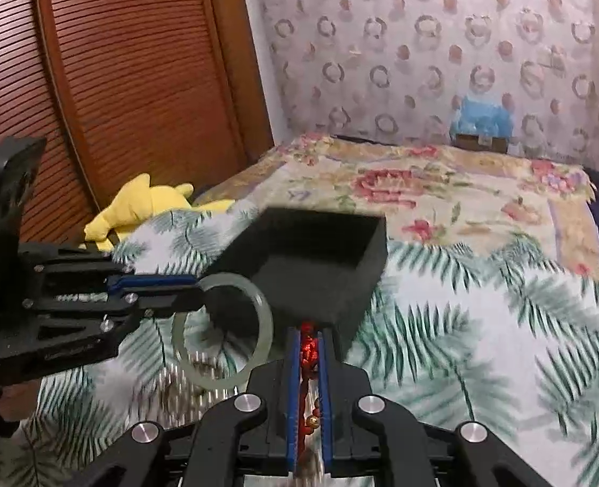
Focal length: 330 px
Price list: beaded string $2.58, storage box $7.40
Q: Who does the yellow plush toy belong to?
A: Can't tell from the photo
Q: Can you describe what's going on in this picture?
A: Black robot grippers are near a black box, with a pale green ring and a string of red beads held in their jaws, above a surface covered in leaf-print fabric.
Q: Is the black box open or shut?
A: Open
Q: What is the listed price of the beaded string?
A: $2.58
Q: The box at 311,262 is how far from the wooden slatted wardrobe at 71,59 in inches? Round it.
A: 39 inches
